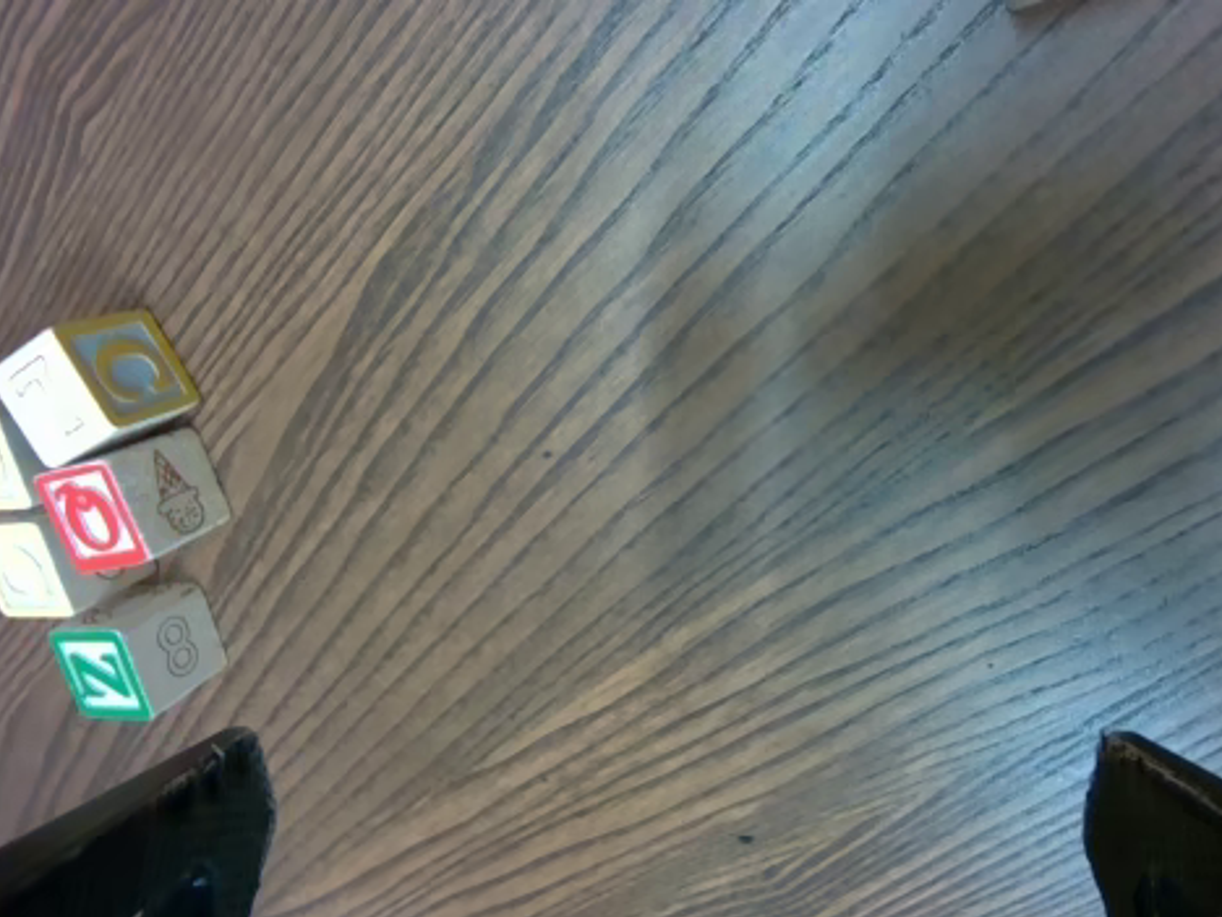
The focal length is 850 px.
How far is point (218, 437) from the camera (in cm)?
24.3
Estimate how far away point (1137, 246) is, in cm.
16.0
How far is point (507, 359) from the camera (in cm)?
20.7
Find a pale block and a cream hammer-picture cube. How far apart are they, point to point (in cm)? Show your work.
Pale block: at (139, 649), depth ≈ 24.9 cm
Cream hammer-picture cube: at (92, 382), depth ≈ 21.3 cm
Gap across the image ≈ 7.6 cm
Depth gap = 24.9 - 21.3 = 3.6 cm
Straight-line distance = √(gap across the image² + depth gap²) = √(7.6² + 3.6²) = 8.4 cm
